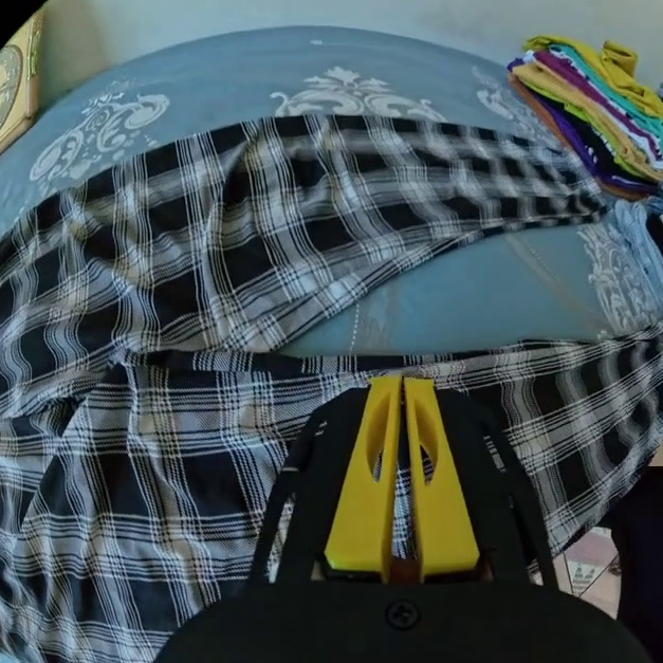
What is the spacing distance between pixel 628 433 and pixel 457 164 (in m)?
0.372

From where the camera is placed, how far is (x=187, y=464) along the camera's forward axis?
17.3 centimetres

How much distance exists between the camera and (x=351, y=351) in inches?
8.63

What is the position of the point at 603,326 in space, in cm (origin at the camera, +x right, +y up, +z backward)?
(32.3, 2.4, -26.2)

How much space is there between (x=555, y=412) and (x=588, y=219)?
336mm

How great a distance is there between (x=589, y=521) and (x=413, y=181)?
0.388 meters

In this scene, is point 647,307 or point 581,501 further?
point 647,307

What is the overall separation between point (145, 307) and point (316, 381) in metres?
0.147

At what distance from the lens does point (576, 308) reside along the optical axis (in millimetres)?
265

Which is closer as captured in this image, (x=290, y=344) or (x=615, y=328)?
(x=290, y=344)

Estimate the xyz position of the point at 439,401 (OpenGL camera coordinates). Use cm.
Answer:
(3.8, -2.4, -9.8)

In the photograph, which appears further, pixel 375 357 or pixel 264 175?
pixel 264 175

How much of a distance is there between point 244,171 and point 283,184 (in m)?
0.044

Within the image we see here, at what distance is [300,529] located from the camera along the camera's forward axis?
0.204 feet

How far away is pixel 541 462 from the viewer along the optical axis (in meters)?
0.183

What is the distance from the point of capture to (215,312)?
213mm

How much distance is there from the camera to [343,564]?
53mm

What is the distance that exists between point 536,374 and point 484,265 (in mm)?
117

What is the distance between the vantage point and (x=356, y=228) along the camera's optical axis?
258 mm

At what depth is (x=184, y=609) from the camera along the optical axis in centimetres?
13.0

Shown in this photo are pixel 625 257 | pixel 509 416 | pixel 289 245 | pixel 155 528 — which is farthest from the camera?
pixel 625 257

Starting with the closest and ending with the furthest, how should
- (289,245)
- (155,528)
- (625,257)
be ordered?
(155,528) → (289,245) → (625,257)

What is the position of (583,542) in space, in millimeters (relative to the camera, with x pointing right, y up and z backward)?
(863, -723, -598)
